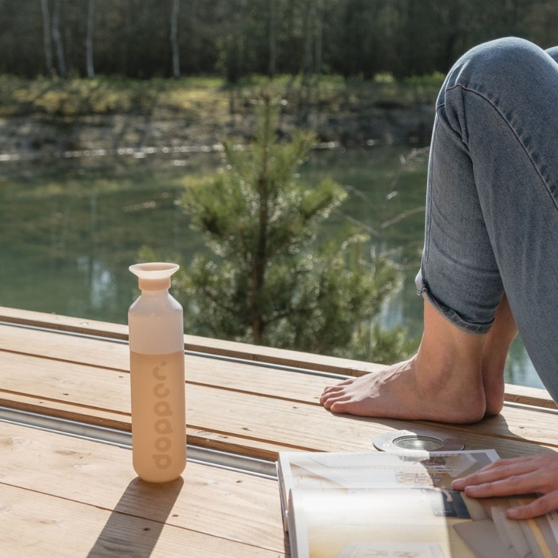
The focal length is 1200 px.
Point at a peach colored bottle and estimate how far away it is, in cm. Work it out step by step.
Position in the image: (157, 376)
Edges: (154, 263), (159, 480)
Span in pixels = sqrt((159 - 154)^2 + (480 - 263)^2) = 217 px
True span ≈ 25.2 cm
Depth = focal length * true span / span in pixels = 1200 * 25.2 / 217 = 139.4 cm
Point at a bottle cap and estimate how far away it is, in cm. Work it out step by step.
Position in the image: (154, 274)
Edges: (134, 274), (177, 269)
Span in pixels = sqrt((177 - 134)^2 + (274 - 269)^2) = 43 px
True span ≈ 4.9 cm
Depth = focal length * true span / span in pixels = 1200 * 4.9 / 43 = 136.7 cm
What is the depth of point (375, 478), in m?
1.40
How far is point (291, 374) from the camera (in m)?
1.86
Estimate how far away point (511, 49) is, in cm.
143.4
